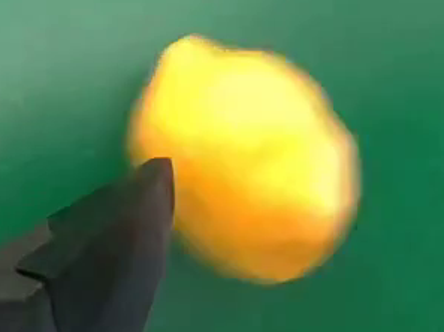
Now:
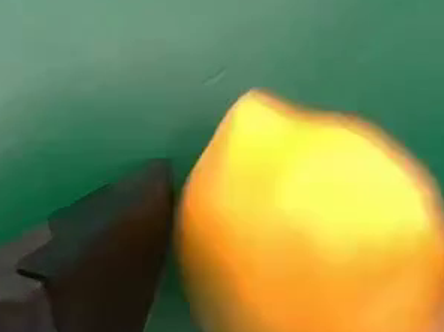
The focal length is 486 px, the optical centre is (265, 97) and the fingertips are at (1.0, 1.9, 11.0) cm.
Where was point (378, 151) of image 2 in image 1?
[289, 82]
